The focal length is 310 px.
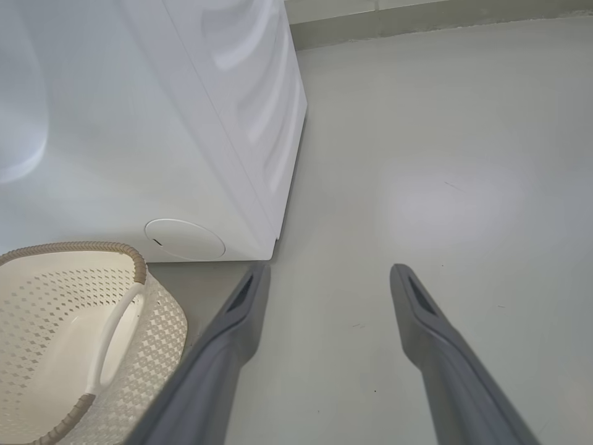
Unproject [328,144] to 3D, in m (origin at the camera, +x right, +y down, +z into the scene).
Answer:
(0.063, -0.153, 0.589)

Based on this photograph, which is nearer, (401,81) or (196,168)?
(196,168)

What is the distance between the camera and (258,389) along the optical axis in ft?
1.174

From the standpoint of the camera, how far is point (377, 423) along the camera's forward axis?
0.304 m

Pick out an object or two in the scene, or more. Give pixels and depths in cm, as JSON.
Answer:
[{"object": "round cover", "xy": [185, 239], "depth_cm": 42.1}]

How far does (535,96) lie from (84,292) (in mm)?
838

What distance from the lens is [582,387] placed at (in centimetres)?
27.0

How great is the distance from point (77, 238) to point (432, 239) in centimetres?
50.6

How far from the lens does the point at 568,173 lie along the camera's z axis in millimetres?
412

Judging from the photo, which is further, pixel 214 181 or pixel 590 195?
pixel 590 195

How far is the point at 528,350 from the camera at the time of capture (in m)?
0.302

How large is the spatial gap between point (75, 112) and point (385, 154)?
43.8 centimetres

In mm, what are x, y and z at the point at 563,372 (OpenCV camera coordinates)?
(271, 154, 281)

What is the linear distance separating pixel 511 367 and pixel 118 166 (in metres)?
0.453

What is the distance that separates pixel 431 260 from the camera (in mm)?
391

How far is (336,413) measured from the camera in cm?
32.0

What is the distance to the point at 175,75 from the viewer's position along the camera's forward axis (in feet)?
0.802

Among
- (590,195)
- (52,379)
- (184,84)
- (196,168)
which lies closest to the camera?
(184,84)
